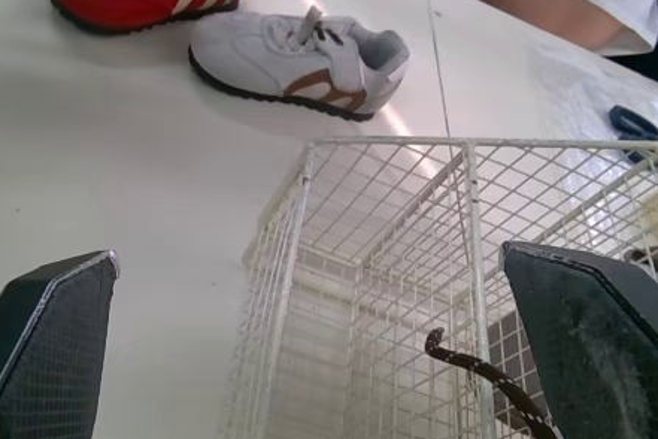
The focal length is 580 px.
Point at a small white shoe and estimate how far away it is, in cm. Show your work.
Pixel: (333, 66)
Opposite edges: (193, 34), (402, 78)
Apparent span = √((402 - 193)² + (78 - 34)²) = 214 px
Real span ≈ 15.6 cm
Distance from the camera = focal length × real span / apparent span = 580 × 15.6 / 214 = 42.3 cm
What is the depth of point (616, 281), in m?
0.07
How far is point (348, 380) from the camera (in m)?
0.34
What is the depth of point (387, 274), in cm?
36.9
